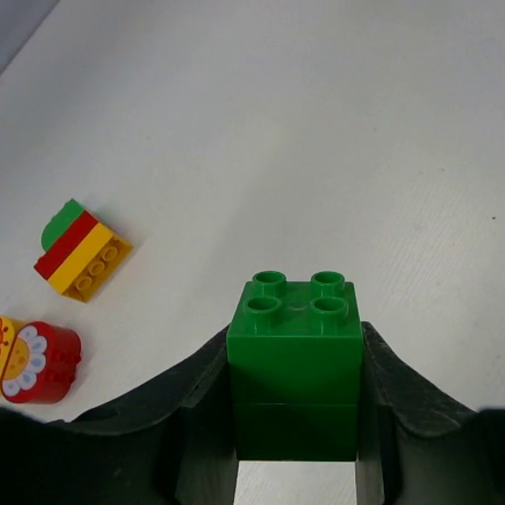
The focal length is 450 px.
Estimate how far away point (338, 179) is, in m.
0.371
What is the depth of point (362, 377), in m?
0.108
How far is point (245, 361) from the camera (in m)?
0.108
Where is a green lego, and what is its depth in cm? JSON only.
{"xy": [294, 334], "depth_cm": 10.7}
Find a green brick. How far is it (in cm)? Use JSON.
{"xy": [271, 431], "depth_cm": 11.6}
